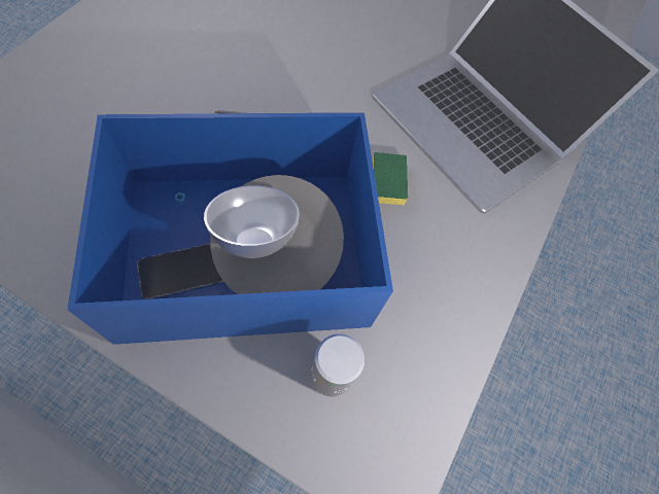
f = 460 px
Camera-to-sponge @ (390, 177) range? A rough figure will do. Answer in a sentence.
Measured from the camera, the sponge @ (390, 177) is 853mm away.

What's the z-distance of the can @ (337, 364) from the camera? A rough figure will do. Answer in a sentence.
The depth at the can @ (337, 364) is 601mm.

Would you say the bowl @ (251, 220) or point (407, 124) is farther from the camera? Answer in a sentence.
Of the two, the bowl @ (251, 220) and point (407, 124), the farther is point (407, 124).

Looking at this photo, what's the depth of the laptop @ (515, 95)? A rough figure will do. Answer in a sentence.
Relative to the camera, the laptop @ (515, 95) sits at a depth of 965mm.

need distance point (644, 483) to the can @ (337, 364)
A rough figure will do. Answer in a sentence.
The 3D distance between point (644, 483) and the can @ (337, 364) comes to 1455mm.

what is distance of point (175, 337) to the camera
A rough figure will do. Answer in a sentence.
In this image, the depth of point (175, 337) is roughly 699mm.

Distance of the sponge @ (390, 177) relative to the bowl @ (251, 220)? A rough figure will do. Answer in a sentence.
The 3D distance between the bowl @ (251, 220) and the sponge @ (390, 177) comes to 280mm.

